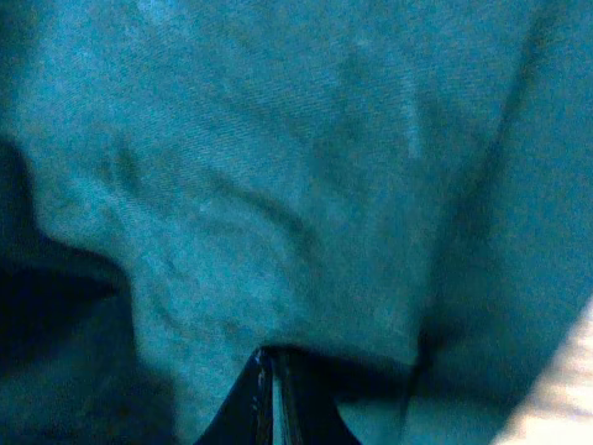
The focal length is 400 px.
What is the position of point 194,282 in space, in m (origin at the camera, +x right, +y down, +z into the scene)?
(-0.030, 0.018, 0.118)

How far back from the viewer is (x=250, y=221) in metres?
0.112

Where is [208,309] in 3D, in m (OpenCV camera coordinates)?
(-0.026, 0.025, 0.116)

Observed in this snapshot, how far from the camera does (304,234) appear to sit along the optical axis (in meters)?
0.109

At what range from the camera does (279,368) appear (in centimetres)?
8.7

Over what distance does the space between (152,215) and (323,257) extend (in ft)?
0.175

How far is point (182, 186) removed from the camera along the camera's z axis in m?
0.116

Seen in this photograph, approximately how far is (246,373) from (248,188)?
5.2 centimetres

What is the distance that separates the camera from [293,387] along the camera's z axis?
0.072 meters

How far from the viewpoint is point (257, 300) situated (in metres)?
0.110

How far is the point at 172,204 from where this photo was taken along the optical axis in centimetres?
11.8

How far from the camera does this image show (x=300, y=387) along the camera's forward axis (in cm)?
7.1

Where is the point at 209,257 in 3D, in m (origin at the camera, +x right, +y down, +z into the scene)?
(-0.025, 0.010, 0.116)

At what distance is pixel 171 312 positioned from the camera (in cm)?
12.2
